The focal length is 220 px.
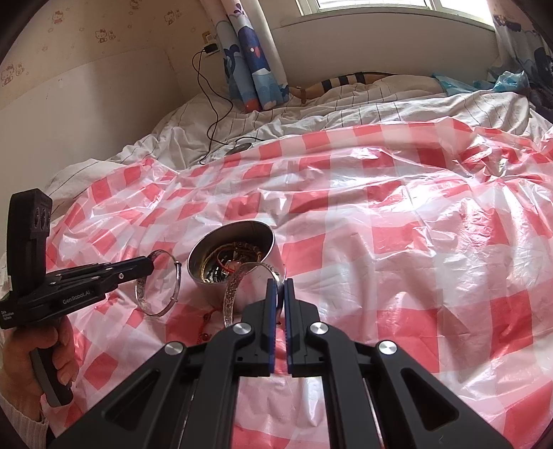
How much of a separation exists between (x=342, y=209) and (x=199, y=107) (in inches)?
30.27

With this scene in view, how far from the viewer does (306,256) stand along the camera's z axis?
241 millimetres

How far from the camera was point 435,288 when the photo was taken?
14.2 centimetres

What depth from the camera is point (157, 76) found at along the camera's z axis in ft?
2.750

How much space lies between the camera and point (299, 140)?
463 millimetres

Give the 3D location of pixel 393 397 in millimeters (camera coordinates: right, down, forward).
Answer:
(34, 50, 41)

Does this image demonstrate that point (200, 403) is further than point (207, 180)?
No

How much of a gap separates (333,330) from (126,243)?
462mm

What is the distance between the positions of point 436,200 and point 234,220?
0.993 ft

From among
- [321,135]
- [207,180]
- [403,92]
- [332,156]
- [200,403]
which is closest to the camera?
[200,403]

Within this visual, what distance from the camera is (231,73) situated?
707 mm

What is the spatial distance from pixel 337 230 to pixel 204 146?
0.679 meters

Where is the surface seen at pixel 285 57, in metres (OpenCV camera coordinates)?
(0.037, -0.753, 0.776)

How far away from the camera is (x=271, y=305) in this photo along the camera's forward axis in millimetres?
94

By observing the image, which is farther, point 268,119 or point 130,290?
point 268,119

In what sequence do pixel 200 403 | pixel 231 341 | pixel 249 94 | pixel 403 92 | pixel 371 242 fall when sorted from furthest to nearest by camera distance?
pixel 249 94 > pixel 403 92 > pixel 371 242 > pixel 231 341 > pixel 200 403

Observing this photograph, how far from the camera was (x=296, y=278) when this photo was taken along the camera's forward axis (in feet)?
0.733

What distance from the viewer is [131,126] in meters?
0.749

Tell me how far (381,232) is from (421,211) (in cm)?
7.0

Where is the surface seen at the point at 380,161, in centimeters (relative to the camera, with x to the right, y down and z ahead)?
(18.1, -11.2, 34.1)

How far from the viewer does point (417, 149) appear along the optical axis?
1.089 ft

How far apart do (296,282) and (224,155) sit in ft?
1.731

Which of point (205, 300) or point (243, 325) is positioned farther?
point (205, 300)
